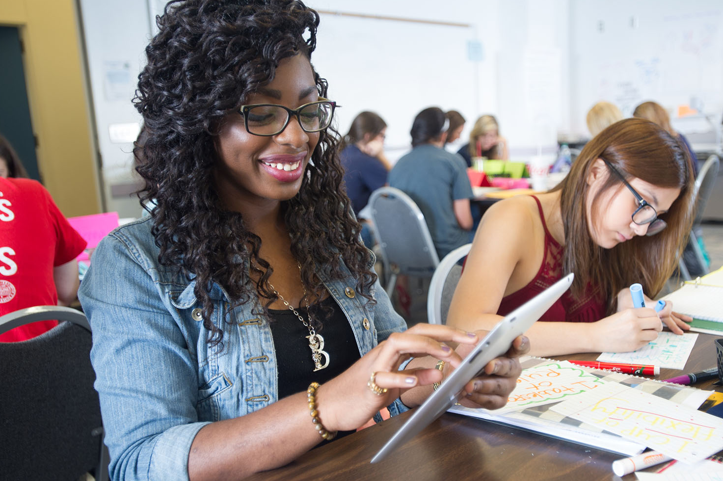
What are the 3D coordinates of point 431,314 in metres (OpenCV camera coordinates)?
(0.16, 0.17, 1.48)

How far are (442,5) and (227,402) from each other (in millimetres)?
6230

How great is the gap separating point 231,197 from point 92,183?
4070 mm

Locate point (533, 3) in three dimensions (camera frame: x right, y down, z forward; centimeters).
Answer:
(185, -255, 695)

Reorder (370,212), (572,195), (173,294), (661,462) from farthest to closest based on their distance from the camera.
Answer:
(370,212), (572,195), (173,294), (661,462)

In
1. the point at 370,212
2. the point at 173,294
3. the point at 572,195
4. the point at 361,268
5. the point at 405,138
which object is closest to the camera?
the point at 173,294

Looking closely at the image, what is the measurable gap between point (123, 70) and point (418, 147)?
2.20 metres

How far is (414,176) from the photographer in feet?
11.7

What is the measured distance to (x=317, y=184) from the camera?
1231 millimetres

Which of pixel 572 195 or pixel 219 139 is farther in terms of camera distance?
pixel 572 195

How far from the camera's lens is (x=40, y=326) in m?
1.69

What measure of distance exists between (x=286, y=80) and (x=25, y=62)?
5419mm

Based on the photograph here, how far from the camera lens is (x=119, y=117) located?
182 inches

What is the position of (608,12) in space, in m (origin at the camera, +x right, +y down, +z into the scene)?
(2.87, -2.64, 7.42)

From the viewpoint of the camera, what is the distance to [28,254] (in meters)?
1.67

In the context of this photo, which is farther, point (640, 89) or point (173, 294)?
point (640, 89)

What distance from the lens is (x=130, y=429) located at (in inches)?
34.6

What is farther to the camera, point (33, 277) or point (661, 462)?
point (33, 277)

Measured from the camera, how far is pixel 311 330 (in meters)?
1.08

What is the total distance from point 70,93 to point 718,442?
5284 millimetres

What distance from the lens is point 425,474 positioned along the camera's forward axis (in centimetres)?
73

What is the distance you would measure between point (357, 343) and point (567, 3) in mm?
7747

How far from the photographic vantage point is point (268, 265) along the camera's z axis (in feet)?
3.53
